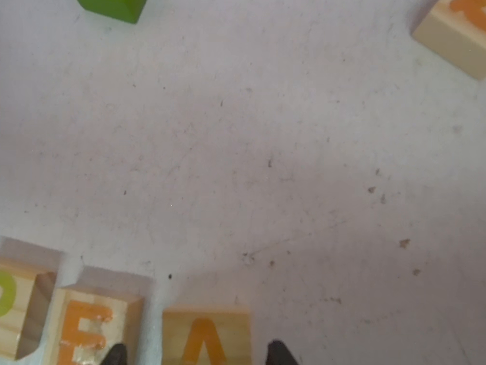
1. Say the move that gets the fingers lined up with the block at (480, 23).
Right: 9.8cm; up: 8.2cm
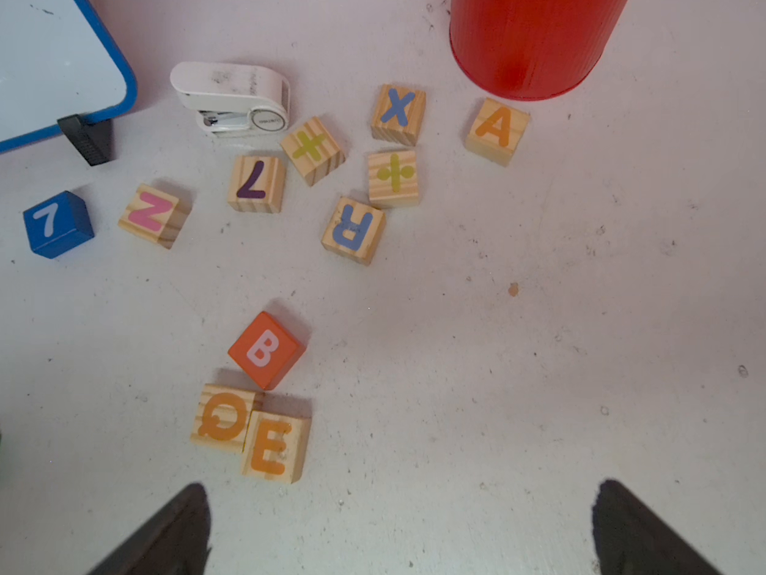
2. Say the move that gets the fingers lined up with the white stapler.
Left: 10.7cm; up: 6.4cm
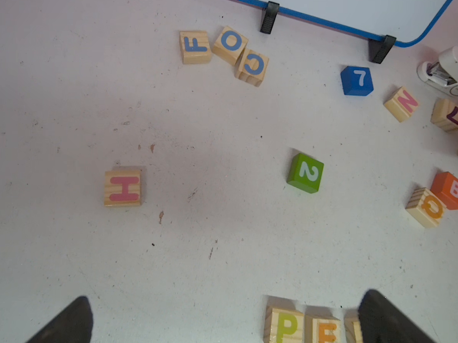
3. Say the move that gets the fingers lined up with the block at (285, 322).
Right: 6.1cm; down: 12.7cm
